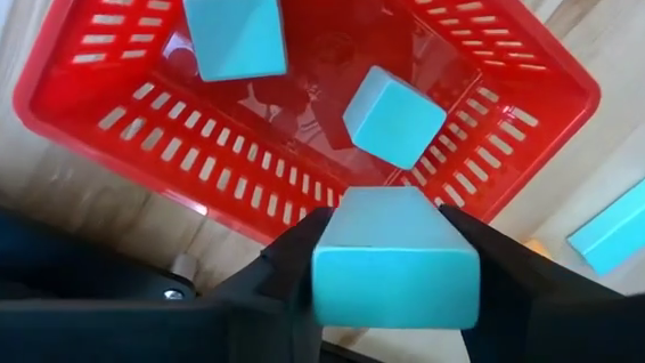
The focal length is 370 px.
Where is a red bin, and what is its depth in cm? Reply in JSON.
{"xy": [95, 37], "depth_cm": 10.9}
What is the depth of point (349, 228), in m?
0.077
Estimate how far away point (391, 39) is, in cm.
16.3
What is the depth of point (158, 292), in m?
0.176
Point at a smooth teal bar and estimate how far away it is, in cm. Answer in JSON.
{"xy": [393, 259], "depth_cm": 6.5}
